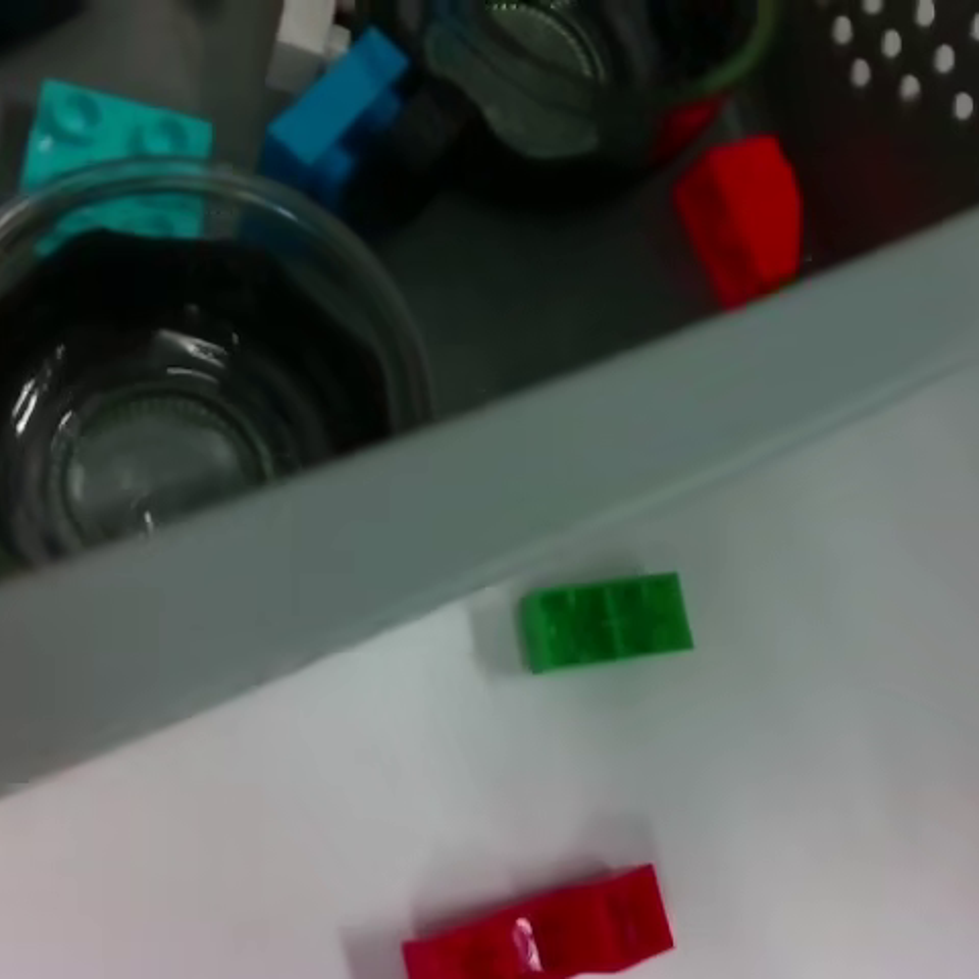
- width of the green block seen at (x=633, y=616)? (in centimetres)
- approximately 1.5cm
- Roughly how far is the green block seen at (x=633, y=616) from the red block seen at (x=600, y=926) in the actual scene? (in centimetres)
- approximately 5.8cm
